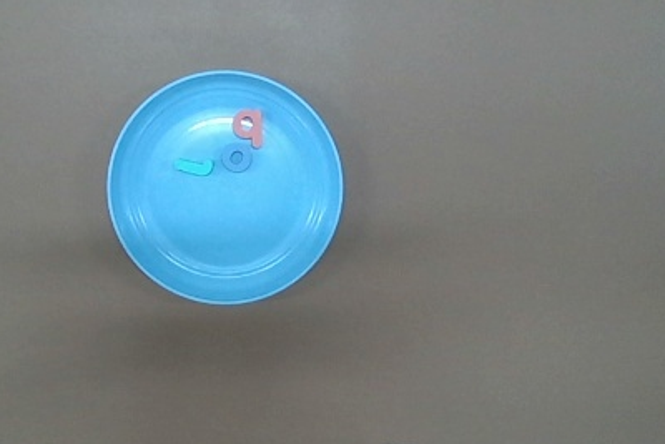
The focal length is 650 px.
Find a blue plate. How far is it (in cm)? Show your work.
Location: (200, 248)
Edges: (141, 104), (308, 271)
Apparent size = sqrt((308 - 141)^2 + (271 - 104)^2) = 236 px
Physical size: about 19.9 cm
Distance from the camera = focal length * physical size / apparent size = 650 * 19.9 / 236 = 54.8 cm
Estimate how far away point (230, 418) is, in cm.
60.2
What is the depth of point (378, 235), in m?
0.575
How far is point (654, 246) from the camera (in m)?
0.580
